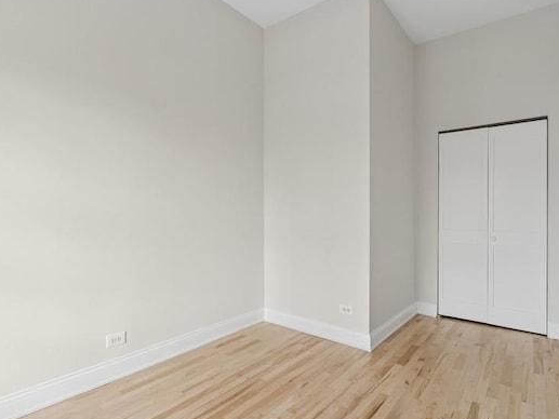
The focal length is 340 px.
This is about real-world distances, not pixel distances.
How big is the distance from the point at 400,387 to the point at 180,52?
10.4ft

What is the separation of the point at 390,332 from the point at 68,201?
10.1 feet

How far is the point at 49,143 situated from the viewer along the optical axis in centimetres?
211

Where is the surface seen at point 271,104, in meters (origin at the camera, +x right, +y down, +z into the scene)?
(-0.09, -1.18, 3.79)

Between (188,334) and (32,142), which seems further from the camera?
(188,334)

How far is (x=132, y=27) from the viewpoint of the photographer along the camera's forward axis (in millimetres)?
2561

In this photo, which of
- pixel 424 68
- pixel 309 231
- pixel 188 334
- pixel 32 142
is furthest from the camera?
pixel 424 68

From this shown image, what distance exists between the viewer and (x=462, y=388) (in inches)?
92.9

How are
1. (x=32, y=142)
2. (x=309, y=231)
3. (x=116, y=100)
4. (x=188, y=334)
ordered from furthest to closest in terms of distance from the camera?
1. (x=309, y=231)
2. (x=188, y=334)
3. (x=116, y=100)
4. (x=32, y=142)

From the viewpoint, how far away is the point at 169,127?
9.21ft

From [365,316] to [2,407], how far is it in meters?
2.68

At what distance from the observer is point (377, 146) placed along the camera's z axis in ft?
10.6

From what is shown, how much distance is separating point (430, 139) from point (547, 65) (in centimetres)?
121

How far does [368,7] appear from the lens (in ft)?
10.1

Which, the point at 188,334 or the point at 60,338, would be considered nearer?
the point at 60,338

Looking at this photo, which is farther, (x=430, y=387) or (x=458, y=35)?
(x=458, y=35)

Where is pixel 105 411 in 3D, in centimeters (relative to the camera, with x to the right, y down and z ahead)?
(-108, 126, 203)

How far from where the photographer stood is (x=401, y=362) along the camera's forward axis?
277 centimetres

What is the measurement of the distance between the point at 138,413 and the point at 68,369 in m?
0.59

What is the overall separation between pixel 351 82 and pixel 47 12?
2.41 meters

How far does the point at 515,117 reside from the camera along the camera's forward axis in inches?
139

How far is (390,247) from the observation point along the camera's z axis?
11.4 ft

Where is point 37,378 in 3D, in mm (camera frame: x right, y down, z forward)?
(-1519, 1061, 2037)
